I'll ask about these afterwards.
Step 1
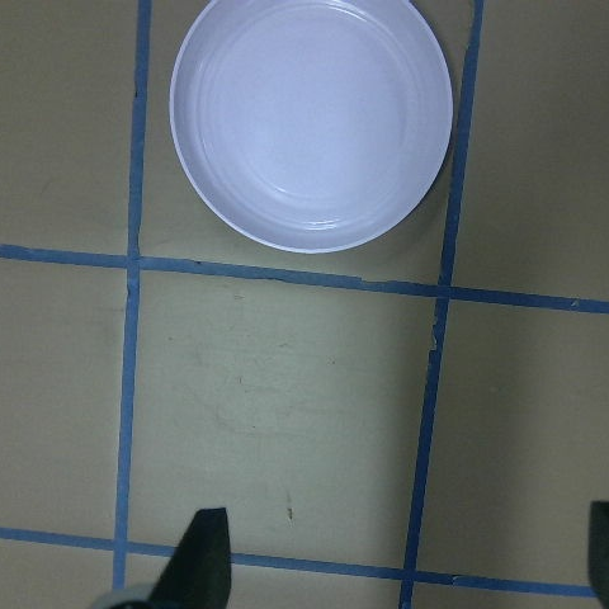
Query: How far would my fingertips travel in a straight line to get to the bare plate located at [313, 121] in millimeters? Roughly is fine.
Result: 344
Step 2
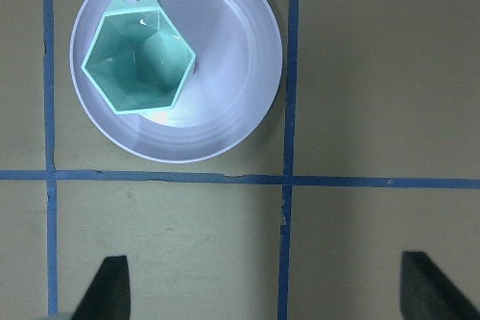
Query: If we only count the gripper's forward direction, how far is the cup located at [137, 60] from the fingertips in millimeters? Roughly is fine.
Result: 290
